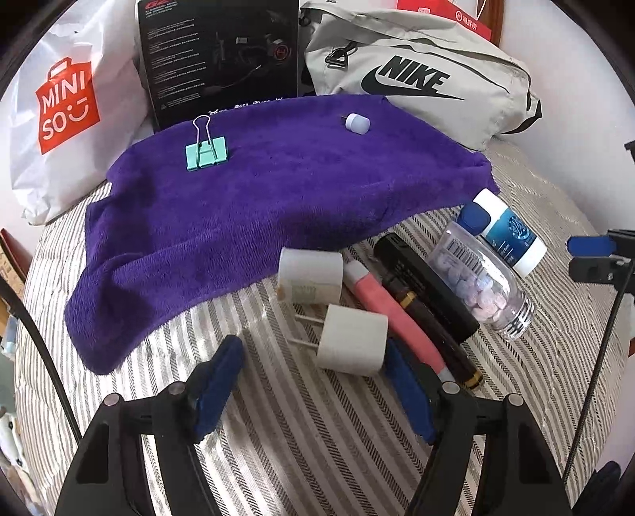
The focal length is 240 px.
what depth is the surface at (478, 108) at about 21.8 cm
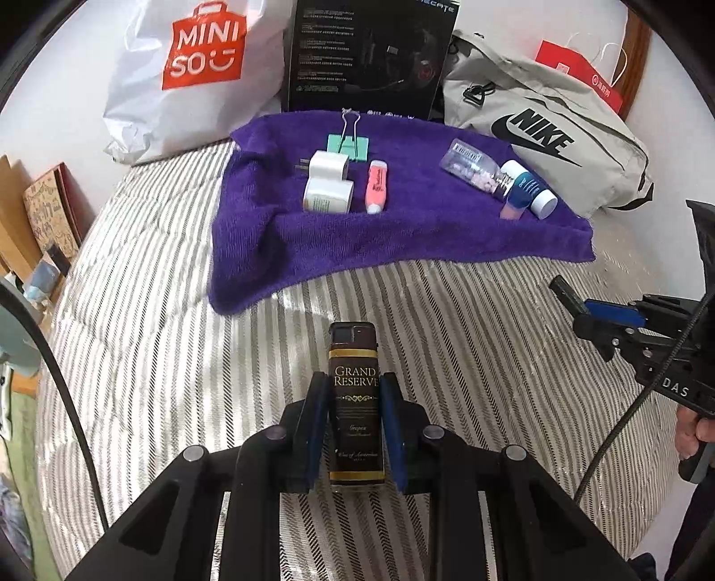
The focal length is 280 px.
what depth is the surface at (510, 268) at about 19.9 cm
